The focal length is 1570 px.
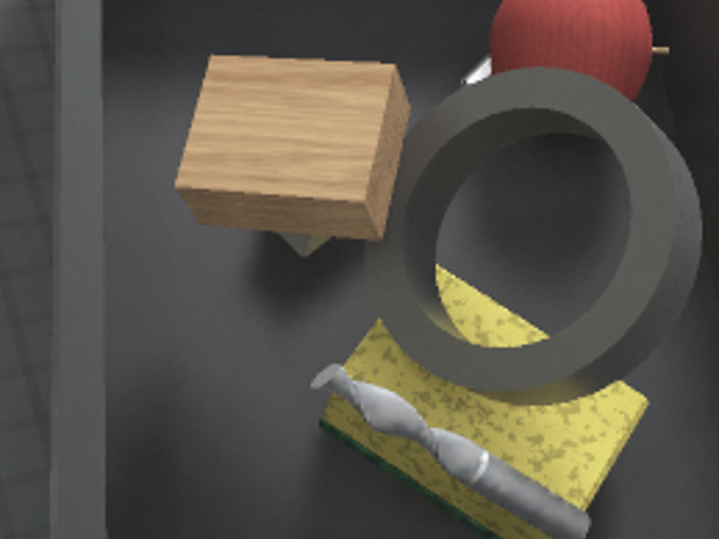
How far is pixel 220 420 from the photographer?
1.740 ft

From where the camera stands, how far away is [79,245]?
471 millimetres

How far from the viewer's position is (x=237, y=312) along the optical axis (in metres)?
0.554

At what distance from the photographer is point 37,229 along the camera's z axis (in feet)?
1.833

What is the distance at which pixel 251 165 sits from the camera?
48.7 cm

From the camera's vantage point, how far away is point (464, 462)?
1.513ft

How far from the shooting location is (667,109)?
0.643 meters

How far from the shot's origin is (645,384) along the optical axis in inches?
22.50

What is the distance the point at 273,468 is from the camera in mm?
525
